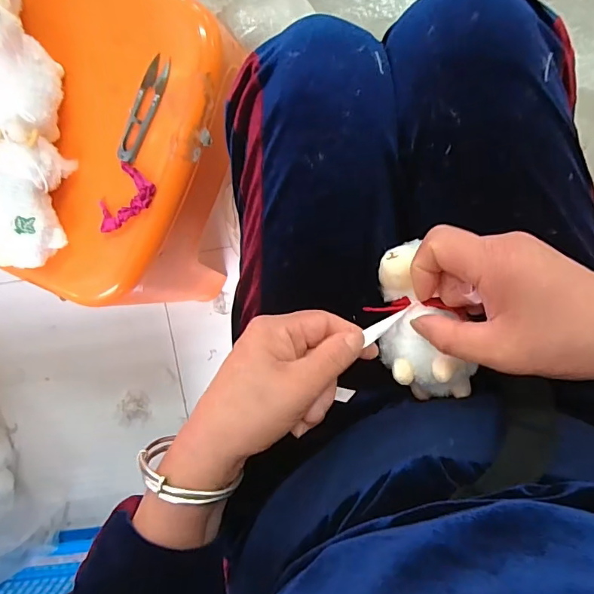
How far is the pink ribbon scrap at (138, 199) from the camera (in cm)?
43.5
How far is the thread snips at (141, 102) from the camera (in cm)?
43.0
